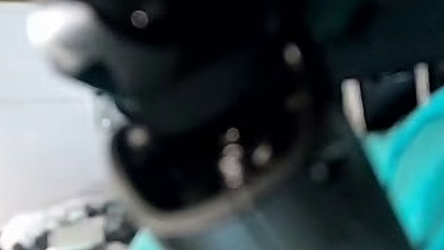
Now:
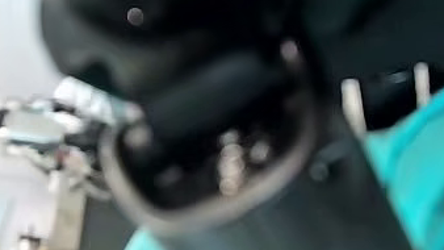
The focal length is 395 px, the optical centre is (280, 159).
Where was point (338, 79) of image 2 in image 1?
on the gripper
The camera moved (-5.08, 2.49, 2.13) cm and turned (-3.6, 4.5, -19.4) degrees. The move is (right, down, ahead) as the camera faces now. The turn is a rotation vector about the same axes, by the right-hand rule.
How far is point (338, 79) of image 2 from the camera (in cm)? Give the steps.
In image 1: it moves with the camera, so can't triangulate
Estimated depth ≈ 7.5 cm
